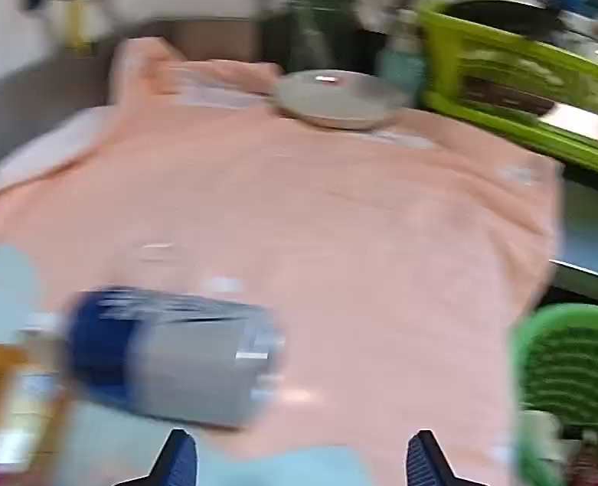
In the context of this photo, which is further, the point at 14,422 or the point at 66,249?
the point at 66,249

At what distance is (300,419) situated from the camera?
0.250 m

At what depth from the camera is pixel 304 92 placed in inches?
25.55

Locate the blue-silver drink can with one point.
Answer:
(168, 355)

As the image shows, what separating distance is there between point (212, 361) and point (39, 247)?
243 millimetres

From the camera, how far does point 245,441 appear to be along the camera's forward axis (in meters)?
0.236

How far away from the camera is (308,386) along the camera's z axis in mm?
270

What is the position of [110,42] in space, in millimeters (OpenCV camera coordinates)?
(-255, -286, 576)

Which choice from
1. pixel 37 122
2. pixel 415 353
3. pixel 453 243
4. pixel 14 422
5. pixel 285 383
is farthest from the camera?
pixel 37 122

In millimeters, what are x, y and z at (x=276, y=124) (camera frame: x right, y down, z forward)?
(-27, -149, 579)

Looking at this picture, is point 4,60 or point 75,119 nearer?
point 4,60

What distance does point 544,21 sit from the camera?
41.4 cm

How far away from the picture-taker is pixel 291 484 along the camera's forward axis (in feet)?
0.713

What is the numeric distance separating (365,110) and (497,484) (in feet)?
1.684

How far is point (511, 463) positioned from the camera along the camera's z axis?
234mm

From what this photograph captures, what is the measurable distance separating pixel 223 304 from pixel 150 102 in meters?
0.501

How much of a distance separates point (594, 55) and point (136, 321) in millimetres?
677

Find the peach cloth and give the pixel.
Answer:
[337, 225]

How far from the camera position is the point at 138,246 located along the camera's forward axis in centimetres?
36.9
